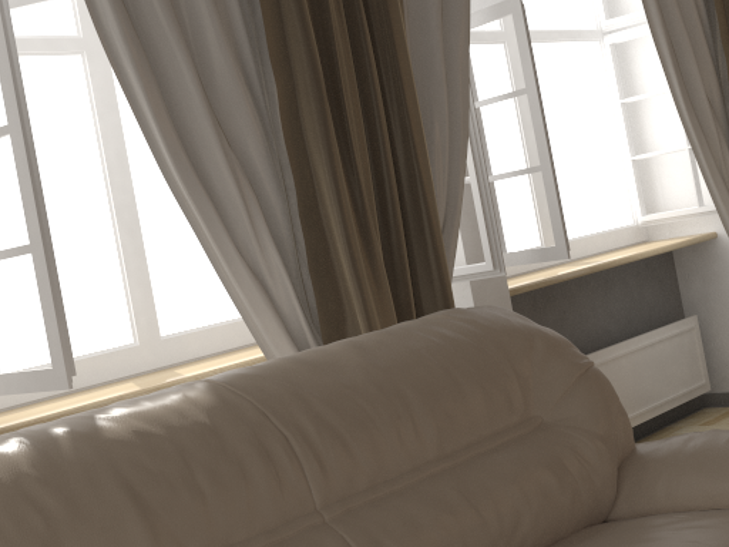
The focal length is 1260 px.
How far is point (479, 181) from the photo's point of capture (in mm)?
4012

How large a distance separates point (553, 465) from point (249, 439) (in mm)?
646

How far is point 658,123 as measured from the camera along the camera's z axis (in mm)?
5787

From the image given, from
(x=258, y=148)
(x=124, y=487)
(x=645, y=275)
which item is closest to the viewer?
(x=124, y=487)

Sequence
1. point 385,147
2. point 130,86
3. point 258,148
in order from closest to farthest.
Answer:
point 130,86, point 258,148, point 385,147

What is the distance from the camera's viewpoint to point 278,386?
2.22m

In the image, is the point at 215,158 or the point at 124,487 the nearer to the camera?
the point at 124,487

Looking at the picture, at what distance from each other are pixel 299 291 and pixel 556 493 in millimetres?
1054

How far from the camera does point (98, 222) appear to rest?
12.6ft

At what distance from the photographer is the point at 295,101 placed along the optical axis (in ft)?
10.3

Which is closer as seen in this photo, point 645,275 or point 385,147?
point 385,147

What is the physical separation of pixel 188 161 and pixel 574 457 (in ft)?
3.73

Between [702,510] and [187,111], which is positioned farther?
[187,111]

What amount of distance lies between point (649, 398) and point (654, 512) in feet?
9.68

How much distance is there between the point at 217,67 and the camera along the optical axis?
3.05m

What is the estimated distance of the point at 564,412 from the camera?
8.39ft

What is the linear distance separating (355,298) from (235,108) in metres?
0.54

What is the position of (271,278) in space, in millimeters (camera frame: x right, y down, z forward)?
(-226, 11, 3103)

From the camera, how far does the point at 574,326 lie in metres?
5.22

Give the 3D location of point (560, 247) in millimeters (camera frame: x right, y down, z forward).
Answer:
(669, -90, 4283)

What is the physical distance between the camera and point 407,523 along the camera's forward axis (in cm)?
213

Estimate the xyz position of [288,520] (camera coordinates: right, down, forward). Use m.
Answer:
(-0.12, 0.39, 2.04)

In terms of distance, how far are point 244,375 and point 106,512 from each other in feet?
1.57
